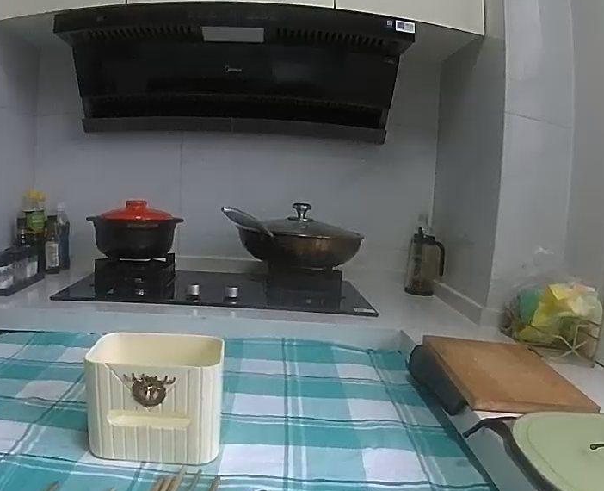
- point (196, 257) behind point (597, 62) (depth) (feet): 1.9
